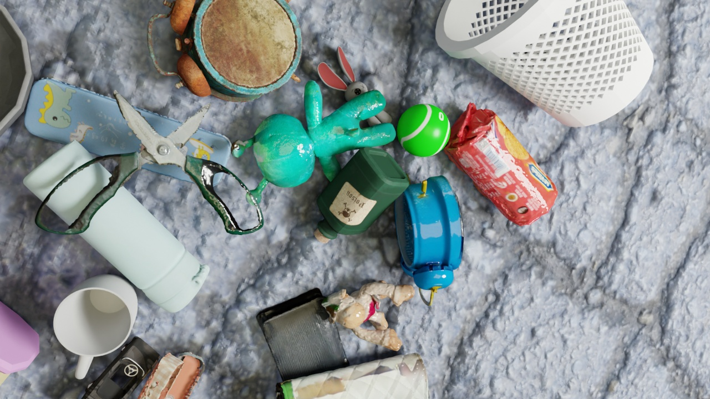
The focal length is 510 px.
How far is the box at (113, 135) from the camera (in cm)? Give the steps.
Edge pixels: (27, 101), (226, 164)
True size ≈ 22.7 cm
Size in pixels = √((226 - 27)² + (164 - 101)²) = 209 px
Depth = focal length × true size / size in pixels = 510 × 22.7 / 209 = 55.4 cm
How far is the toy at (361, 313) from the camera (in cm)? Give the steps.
Edge pixels: (327, 296), (413, 296)
True size ≈ 10.6 cm
Size in pixels = 413 - 327 = 86 px
Depth = focal length × true size / size in pixels = 510 × 10.6 / 86 = 62.9 cm
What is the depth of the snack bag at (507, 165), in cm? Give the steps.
Edge pixels: (458, 118), (545, 214)
True size ≈ 16.8 cm
Size in pixels = √((545 - 458)² + (214 - 118)²) = 130 px
Depth = focal length × true size / size in pixels = 510 × 16.8 / 130 = 65.9 cm
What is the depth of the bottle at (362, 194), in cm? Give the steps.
Edge pixels: (393, 158), (315, 237)
True size ≈ 13.2 cm
Size in pixels = √((393 - 315)² + (237 - 158)²) = 111 px
Depth = focal length × true size / size in pixels = 510 × 13.2 / 111 = 60.6 cm
